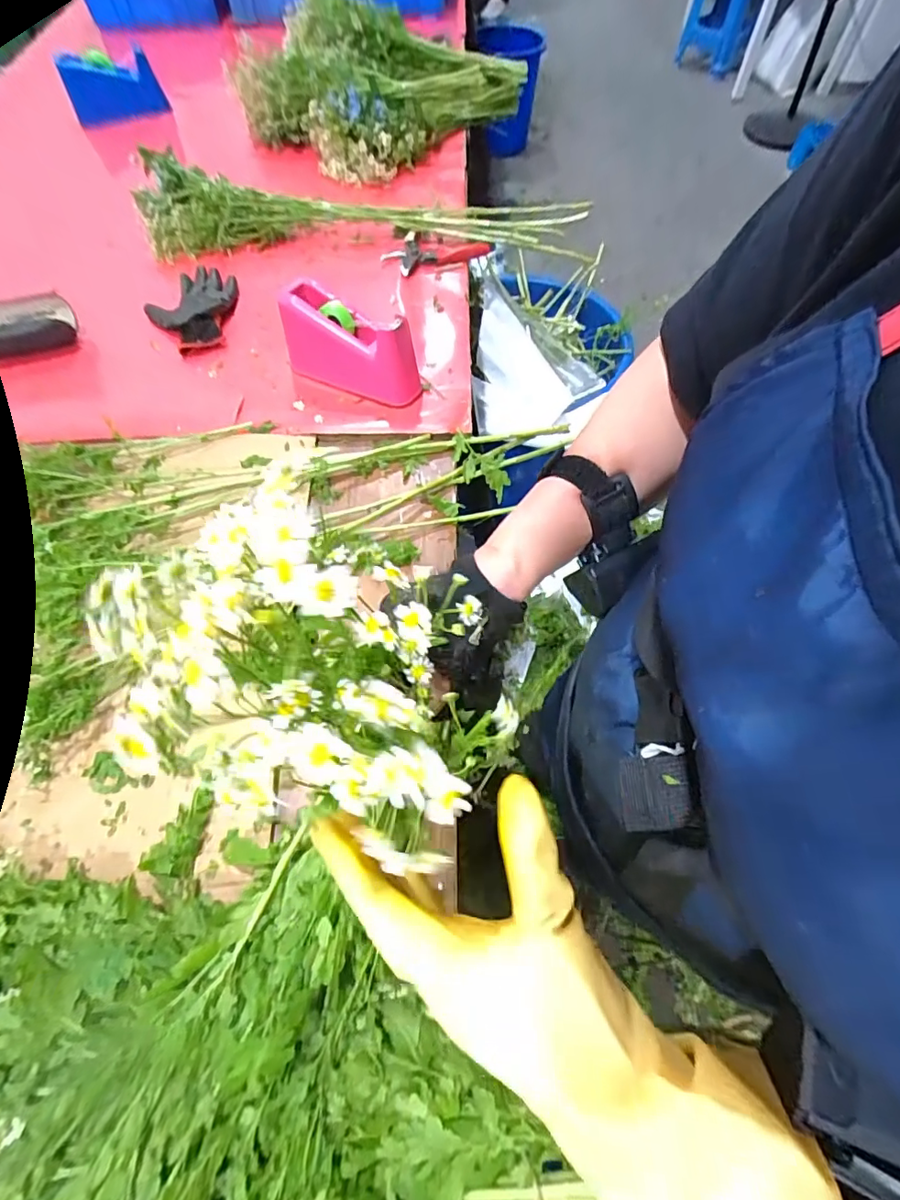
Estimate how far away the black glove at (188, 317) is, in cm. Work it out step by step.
Opposite edges: (166, 333), (234, 277)
Actual span ≈ 14.1 cm
Apparent span = √((234 - 166)² + (333 - 277)²) = 88 px
Focal length ≈ 510 px
Depth = focal length · actual span / apparent span = 510 · 14.1 / 88 = 81.7 cm
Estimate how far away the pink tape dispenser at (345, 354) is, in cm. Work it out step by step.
Opposite edges: (281, 321), (420, 376)
Actual span ≈ 20.7 cm
Apparent span = √((420 - 281)² + (376 - 321)²) = 149 px
Depth = focal length · actual span / apparent span = 510 · 20.7 / 149 = 70.9 cm
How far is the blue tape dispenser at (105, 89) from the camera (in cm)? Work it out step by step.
Opposite edges: (66, 94), (155, 75)
Actual span ≈ 20.7 cm
Apparent span = √((155 - 66)² + (94 - 75)²) = 91 px
Depth = focal length · actual span / apparent span = 510 · 20.7 / 91 = 116.0 cm
